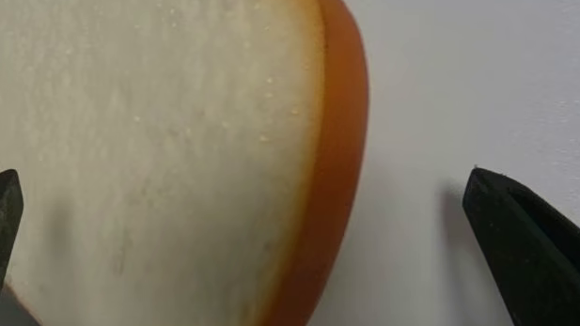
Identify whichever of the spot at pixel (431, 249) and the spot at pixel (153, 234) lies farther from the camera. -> spot at pixel (431, 249)
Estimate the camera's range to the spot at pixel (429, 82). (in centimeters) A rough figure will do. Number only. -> 16
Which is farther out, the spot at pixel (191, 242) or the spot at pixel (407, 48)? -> spot at pixel (407, 48)
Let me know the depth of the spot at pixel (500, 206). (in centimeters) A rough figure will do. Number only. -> 11
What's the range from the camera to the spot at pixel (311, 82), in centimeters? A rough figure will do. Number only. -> 11
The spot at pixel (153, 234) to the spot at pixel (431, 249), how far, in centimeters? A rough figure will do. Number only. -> 7
